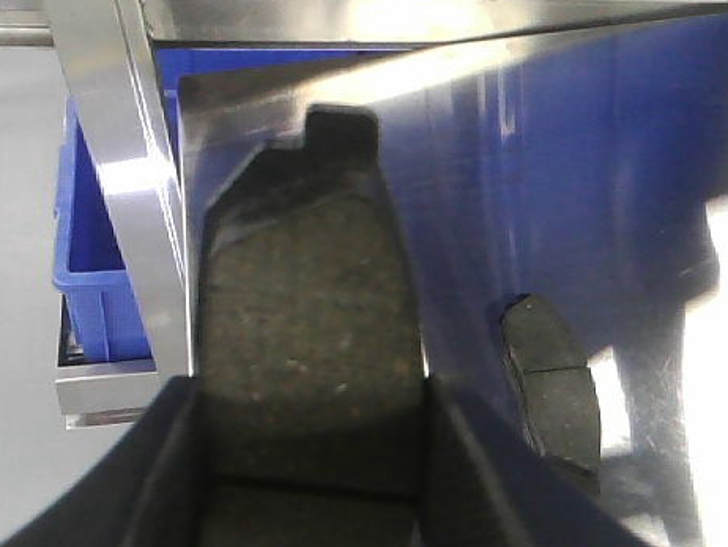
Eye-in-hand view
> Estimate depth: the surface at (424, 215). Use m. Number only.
0.476
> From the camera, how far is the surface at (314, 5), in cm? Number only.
56.3
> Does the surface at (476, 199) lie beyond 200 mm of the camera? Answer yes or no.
yes
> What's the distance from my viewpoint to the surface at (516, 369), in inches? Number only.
15.7
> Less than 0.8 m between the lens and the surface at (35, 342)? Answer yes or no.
no
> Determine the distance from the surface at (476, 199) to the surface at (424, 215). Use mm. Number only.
36
